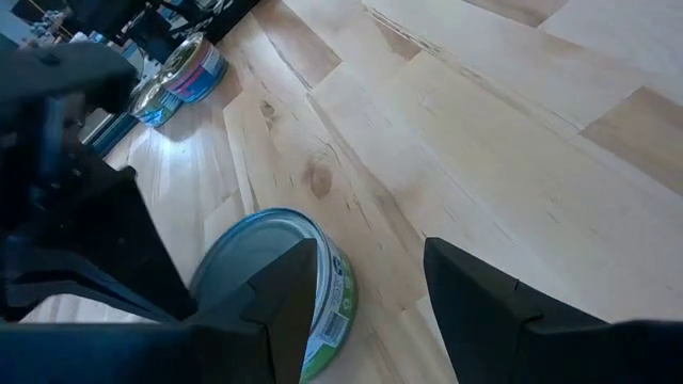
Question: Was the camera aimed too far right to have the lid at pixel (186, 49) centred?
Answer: yes

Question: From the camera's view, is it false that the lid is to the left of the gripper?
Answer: no

